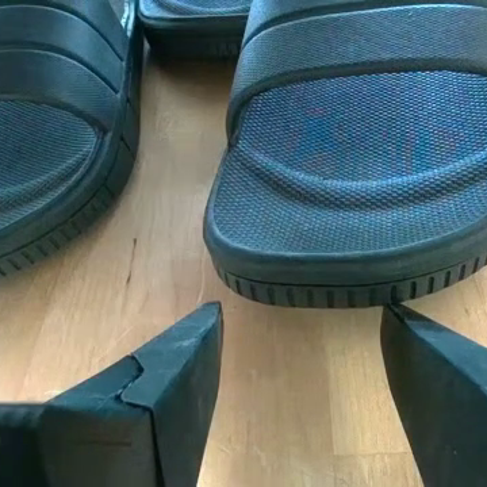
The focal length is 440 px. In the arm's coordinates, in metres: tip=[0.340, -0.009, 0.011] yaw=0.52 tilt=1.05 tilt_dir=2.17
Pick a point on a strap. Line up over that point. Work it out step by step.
Strap: pixel (0, 53)
Going straight down, the gripper lands at: (313, 369)
Gap right in the picture ≈ -0.093 m
Gap up in the picture ≈ 0.089 m
Picture right, in the arm's axes = (cos(yaw), sin(yaw)) = (cos(0.52), sin(0.52)) = (0.868, 0.497)
Picture up, in the arm's axes = (-sin(yaw), cos(yaw)) = (-0.497, 0.868)
Move = gap right · picture right + gap up · picture up = -0.093 · (0.868, 0.497) + 0.089 · (-0.497, 0.868) = (-0.125, 0.031) m
Target = tip + move = (0.340, -0.009) + (-0.125, 0.031) = (0.215, 0.022) m
Length of the move = √((-0.125)² + 0.031²) = 0.129 m
Lined up before moving (within 0.02 m)? 0.129 ≥ 0.02, so no
